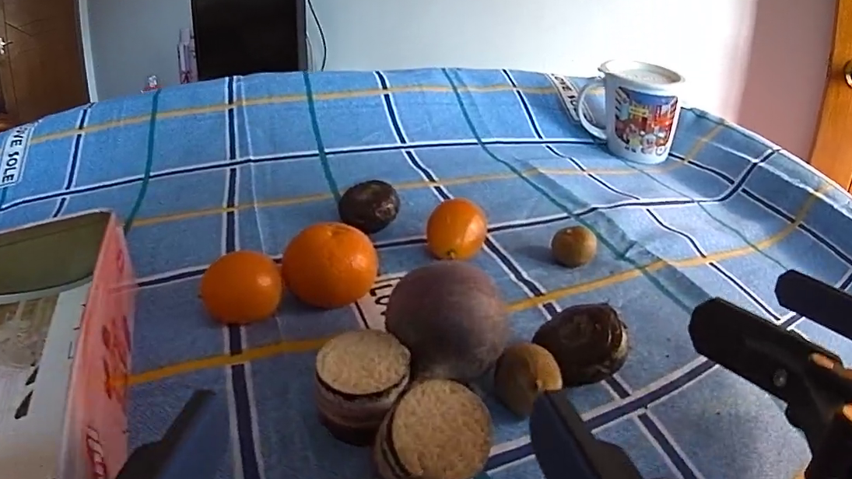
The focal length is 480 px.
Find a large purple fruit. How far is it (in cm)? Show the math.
Position in the image: (447, 319)
Edges: (419, 266), (479, 379)
Span in pixels = √((479 - 419)² + (379 - 266)²) = 128 px
Real span ≈ 4.8 cm
Distance = focal length · real span / span in pixels = 480 · 4.8 / 128 = 18.0 cm
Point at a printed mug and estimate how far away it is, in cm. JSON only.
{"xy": [640, 111], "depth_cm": 41.0}
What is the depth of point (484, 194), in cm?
34.8
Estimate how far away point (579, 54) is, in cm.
109.7
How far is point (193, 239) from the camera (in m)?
0.29
